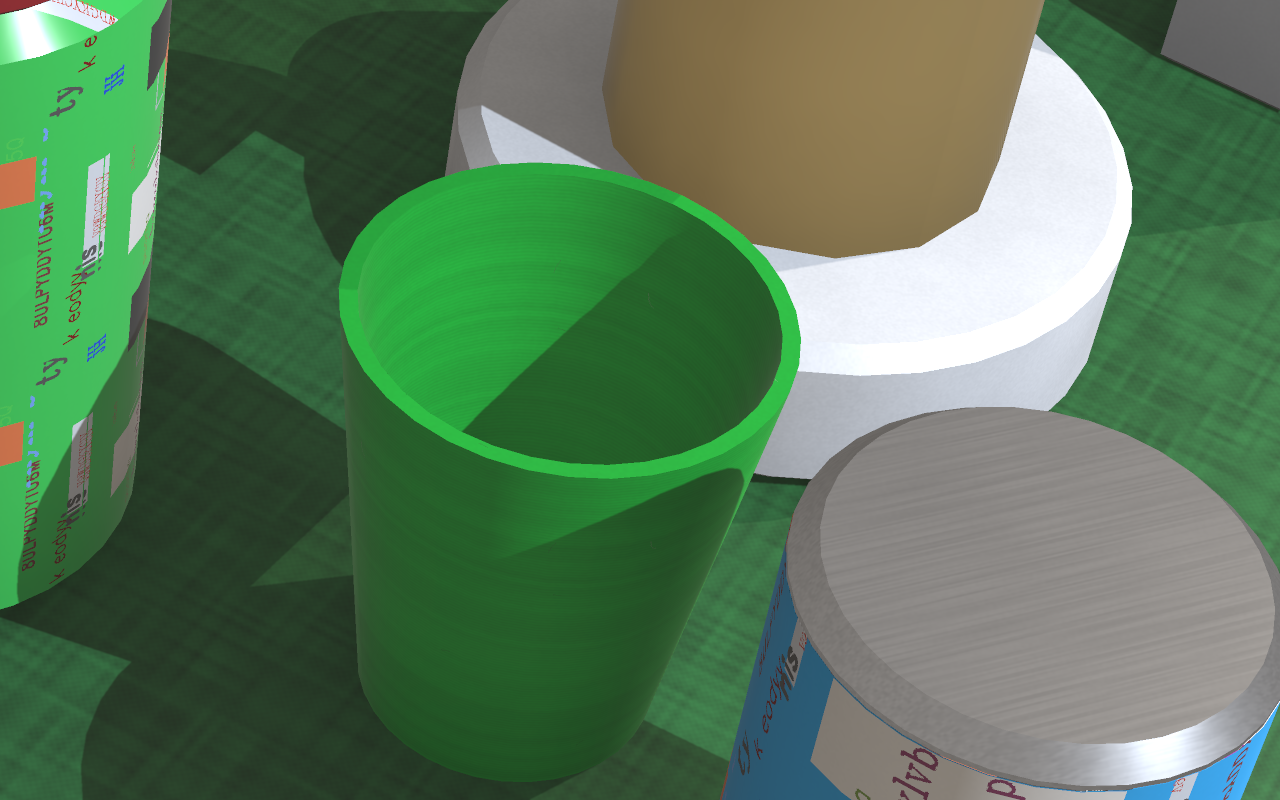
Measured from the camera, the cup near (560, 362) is 62 cm away.
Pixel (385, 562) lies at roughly 58 cm from the camera.
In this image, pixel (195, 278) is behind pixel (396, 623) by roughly 10 cm.
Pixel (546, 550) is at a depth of 56 cm.
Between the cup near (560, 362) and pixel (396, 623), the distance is 6 cm.
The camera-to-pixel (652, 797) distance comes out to 61 cm.
